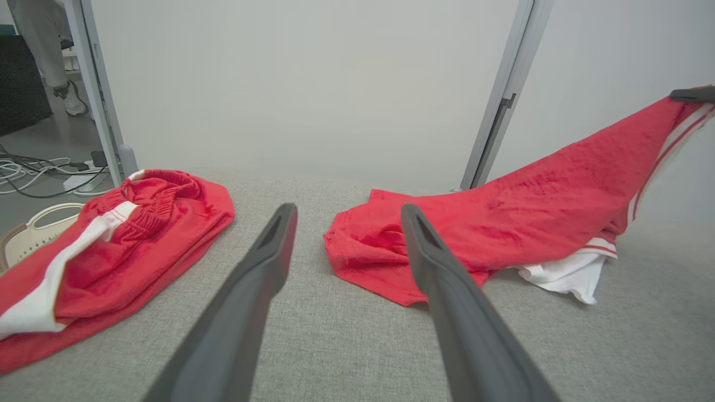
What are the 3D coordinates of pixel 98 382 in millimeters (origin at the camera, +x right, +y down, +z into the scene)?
(-161, 118, 162)

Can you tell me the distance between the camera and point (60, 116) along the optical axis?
5.363ft

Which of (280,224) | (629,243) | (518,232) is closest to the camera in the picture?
(280,224)

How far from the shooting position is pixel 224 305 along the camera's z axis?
2.51 inches

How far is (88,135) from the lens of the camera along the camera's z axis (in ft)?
4.716

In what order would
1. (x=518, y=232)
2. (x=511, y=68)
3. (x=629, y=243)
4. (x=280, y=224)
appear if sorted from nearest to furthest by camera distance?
(x=280, y=224) < (x=518, y=232) < (x=629, y=243) < (x=511, y=68)

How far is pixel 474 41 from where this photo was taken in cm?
59.1

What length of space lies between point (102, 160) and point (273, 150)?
87.3cm

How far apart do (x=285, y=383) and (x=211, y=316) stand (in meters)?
0.148

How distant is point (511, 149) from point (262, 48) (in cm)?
66.3

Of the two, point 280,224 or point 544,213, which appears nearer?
point 280,224

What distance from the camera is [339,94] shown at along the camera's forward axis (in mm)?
668

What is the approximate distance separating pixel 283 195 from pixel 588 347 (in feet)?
1.164

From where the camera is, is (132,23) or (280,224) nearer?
(280,224)

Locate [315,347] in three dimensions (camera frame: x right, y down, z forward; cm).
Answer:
(-2.9, 11.0, 19.7)

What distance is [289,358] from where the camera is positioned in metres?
0.188

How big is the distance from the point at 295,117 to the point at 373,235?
1.713 feet

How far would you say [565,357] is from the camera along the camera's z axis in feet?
0.667

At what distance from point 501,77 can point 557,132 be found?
0.205 meters

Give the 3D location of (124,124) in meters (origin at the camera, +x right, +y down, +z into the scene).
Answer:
(-0.654, -0.200, 0.756)

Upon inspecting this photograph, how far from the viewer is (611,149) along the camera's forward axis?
0.284 meters

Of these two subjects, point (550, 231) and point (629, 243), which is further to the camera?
point (629, 243)

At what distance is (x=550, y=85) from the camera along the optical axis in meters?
0.617
